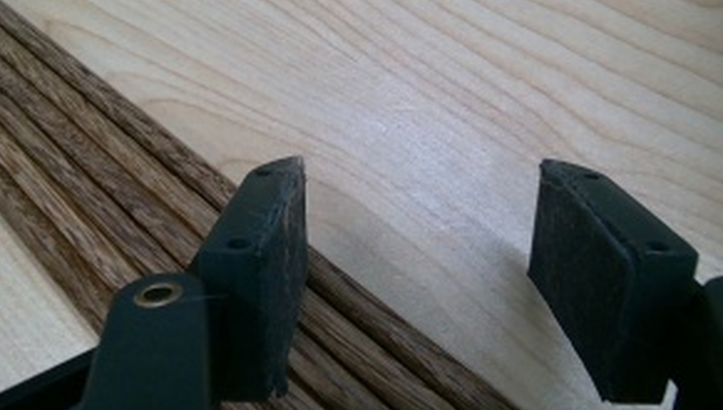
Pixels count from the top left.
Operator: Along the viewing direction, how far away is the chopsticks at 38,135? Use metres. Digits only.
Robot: 0.134
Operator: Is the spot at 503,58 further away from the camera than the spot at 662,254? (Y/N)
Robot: Y
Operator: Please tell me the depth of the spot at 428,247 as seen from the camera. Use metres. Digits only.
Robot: 0.117
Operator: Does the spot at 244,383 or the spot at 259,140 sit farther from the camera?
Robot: spot at 259,140
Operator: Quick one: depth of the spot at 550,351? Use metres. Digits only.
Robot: 0.105
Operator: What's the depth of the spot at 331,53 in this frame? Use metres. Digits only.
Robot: 0.143
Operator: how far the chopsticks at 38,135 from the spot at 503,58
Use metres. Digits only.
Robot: 0.118
